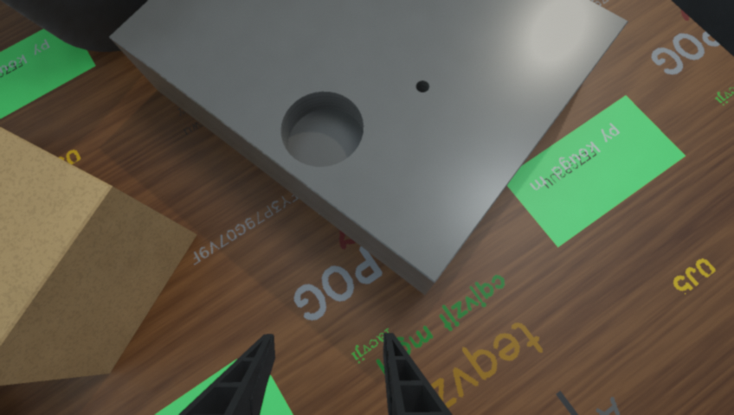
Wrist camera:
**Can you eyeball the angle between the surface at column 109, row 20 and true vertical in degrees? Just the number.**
8

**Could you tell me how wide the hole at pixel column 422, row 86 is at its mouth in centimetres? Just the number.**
0.6

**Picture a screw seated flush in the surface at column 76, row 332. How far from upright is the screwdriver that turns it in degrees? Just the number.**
90

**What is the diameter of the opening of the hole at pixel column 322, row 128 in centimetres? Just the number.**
3.7

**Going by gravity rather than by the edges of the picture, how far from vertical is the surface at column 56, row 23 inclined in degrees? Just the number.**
9

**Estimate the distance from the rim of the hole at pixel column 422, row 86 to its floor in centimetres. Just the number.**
0.9

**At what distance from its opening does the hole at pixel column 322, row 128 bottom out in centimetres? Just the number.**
1.6

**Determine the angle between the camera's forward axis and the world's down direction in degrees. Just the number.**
17

